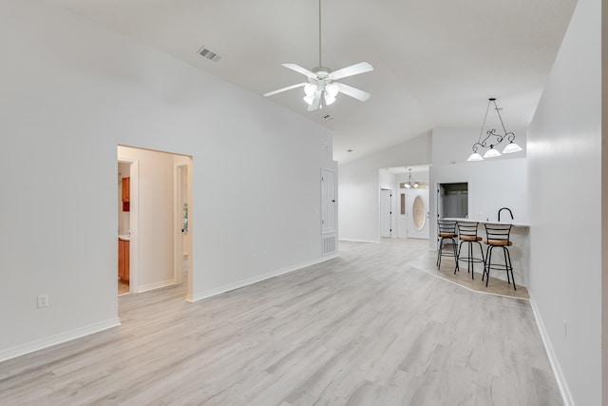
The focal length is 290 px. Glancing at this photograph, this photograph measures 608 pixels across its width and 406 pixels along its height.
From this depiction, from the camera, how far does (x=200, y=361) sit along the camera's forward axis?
2592mm

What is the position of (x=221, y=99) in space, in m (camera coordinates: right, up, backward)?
(-1.31, 1.65, -4.66)

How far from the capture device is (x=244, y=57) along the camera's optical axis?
162 inches

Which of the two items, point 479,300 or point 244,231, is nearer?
point 479,300

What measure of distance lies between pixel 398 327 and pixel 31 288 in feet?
12.3

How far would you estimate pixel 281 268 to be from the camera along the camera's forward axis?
5.91 metres

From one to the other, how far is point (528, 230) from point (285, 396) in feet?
14.4

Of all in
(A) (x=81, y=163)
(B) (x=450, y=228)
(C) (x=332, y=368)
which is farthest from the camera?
(B) (x=450, y=228)

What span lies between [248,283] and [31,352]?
9.27ft

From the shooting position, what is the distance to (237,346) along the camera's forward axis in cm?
288

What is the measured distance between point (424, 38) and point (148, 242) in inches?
200

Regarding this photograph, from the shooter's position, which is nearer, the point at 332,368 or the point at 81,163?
the point at 332,368

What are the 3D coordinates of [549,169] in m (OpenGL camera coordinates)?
(2.26, 0.31, -2.70)

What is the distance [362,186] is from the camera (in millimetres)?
10555

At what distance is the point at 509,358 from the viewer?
103 inches

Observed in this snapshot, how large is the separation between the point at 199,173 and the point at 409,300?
3.59 m

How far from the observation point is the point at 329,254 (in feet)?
24.4

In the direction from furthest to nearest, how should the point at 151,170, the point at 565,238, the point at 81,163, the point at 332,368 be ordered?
the point at 151,170, the point at 81,163, the point at 332,368, the point at 565,238

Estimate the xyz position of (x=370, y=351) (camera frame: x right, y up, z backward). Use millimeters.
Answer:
(638, -1412, -2789)

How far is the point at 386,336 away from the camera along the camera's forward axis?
3109 mm

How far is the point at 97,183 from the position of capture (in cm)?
326

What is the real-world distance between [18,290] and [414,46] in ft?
17.2

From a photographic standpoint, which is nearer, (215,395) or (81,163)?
(215,395)
